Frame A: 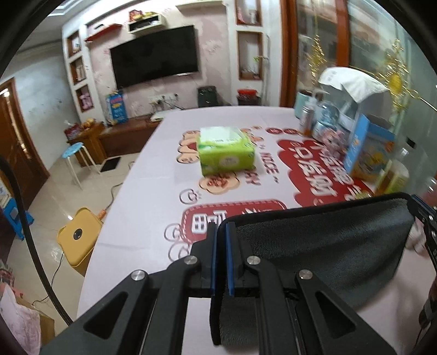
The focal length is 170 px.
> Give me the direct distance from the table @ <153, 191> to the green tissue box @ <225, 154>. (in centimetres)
19.5 cm
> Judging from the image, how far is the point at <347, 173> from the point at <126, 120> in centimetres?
245.8 cm
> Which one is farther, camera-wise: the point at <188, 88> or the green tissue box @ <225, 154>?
the point at <188, 88>
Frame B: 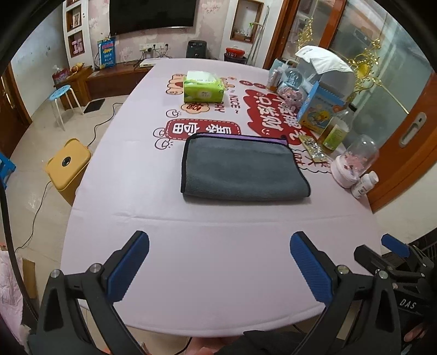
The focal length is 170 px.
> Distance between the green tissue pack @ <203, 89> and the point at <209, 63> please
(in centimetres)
46.5 cm
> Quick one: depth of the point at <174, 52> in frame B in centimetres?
170.2 cm
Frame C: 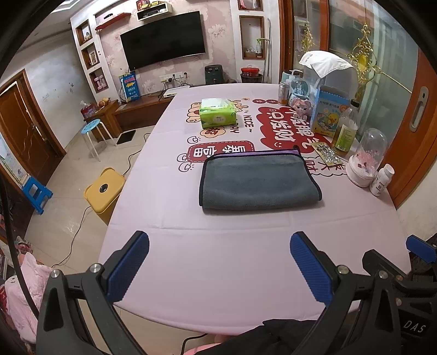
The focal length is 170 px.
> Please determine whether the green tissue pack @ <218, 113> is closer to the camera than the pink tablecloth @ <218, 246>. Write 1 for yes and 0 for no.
0
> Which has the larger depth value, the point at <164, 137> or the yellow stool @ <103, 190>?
the yellow stool @ <103, 190>
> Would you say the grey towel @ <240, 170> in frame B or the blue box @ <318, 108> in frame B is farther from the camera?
the blue box
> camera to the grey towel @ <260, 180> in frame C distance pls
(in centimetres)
42.8 cm
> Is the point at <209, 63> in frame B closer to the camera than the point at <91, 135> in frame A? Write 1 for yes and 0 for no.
1
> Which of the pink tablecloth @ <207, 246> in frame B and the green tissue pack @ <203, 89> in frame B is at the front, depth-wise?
the pink tablecloth
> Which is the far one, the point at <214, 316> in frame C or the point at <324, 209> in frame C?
the point at <324, 209> in frame C
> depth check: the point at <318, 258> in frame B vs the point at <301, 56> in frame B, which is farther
the point at <301, 56> in frame B
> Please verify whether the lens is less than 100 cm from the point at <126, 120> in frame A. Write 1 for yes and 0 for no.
0
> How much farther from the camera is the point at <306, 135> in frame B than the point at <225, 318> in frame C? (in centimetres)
29.9 cm
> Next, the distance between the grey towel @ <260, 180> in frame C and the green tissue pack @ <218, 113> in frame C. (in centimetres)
31.0 cm
